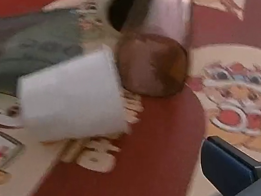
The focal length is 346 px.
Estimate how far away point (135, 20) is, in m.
0.280
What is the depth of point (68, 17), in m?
0.272
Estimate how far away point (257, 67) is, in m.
0.304
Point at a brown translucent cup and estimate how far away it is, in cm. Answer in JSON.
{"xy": [156, 49], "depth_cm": 25.4}
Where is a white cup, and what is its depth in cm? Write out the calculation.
Location: (75, 99)
Endpoints: (20, 115), (120, 86)
Size in the image = √((120 - 20)² + (115 - 86)²) = 104 px
Real size ≈ 6.9 cm
Depth = focal length · real size / size in the image = 346 · 6.9 / 104 = 23.0 cm
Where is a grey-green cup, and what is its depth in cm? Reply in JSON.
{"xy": [24, 49], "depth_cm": 26.6}
